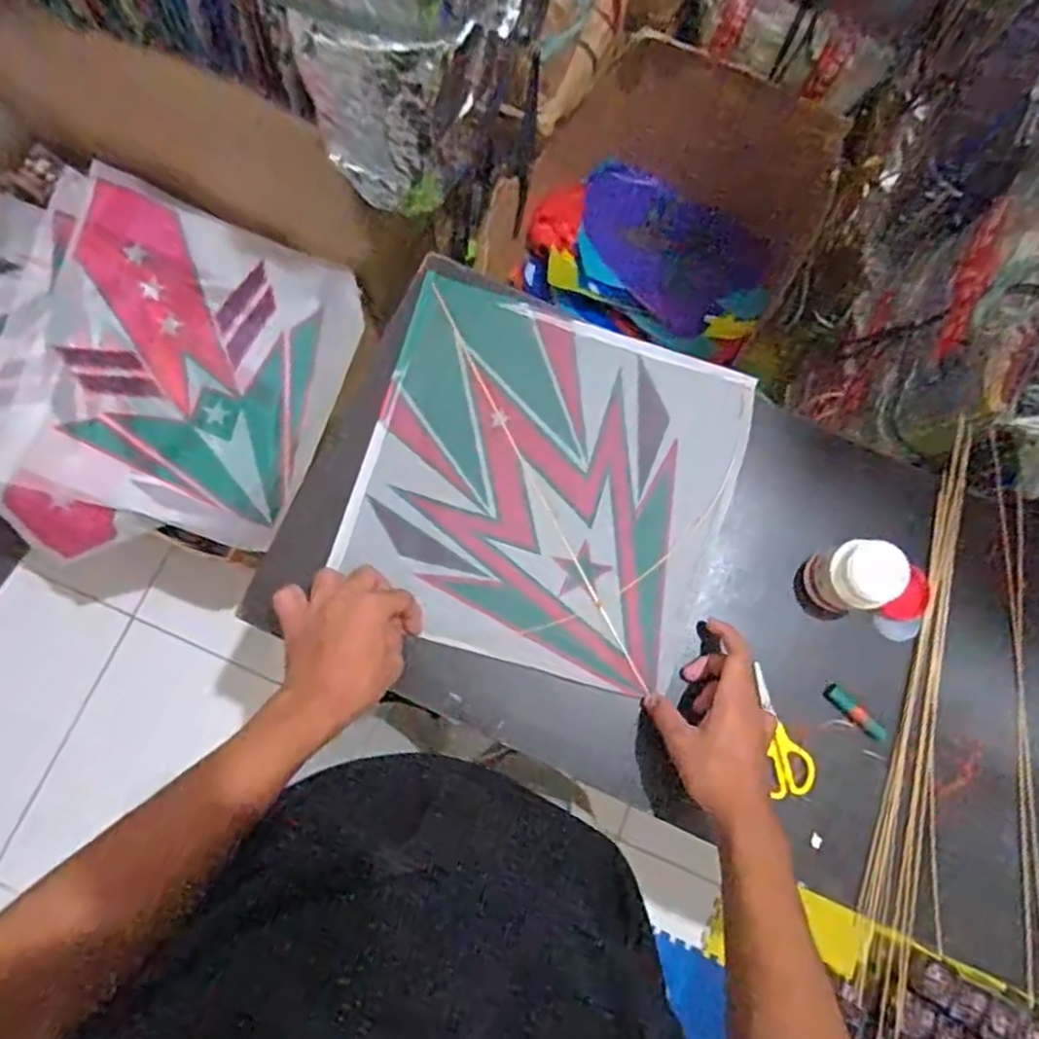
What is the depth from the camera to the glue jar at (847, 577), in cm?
62.3
